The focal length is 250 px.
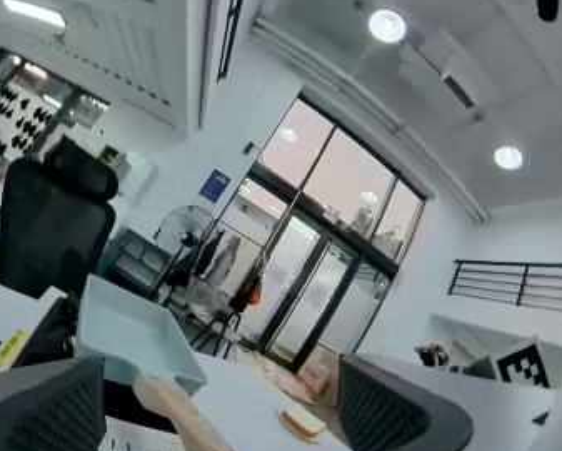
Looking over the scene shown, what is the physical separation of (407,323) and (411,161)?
10.568ft

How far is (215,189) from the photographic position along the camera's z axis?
145.03 inches

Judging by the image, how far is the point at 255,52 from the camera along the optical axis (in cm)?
416.0

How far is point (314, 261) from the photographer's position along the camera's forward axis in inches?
177.61

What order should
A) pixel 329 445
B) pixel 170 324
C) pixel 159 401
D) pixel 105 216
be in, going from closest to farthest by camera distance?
pixel 159 401, pixel 170 324, pixel 329 445, pixel 105 216

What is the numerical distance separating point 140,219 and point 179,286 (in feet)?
3.68

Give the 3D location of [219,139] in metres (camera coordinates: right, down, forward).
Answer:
(-0.936, -1.370, 3.771)

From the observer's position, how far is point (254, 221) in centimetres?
410.2

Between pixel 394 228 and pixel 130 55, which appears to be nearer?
pixel 130 55

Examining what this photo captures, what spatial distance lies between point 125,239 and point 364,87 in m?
4.72

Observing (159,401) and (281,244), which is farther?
(281,244)

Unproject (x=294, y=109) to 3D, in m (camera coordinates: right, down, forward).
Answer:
(0.303, -2.171, 4.564)

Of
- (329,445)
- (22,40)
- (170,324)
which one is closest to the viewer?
(170,324)

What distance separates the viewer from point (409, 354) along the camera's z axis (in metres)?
4.55

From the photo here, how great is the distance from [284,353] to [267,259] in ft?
5.64

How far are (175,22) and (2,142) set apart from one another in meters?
4.15

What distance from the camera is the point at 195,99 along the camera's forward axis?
282.3 centimetres

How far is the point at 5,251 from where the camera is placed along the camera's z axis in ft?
1.50

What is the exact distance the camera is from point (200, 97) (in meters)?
2.96

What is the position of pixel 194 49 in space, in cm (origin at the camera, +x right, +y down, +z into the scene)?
(-72.5, -164.2, 195.4)

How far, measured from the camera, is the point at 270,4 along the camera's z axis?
11.352 feet

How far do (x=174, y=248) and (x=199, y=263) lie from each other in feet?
1.38
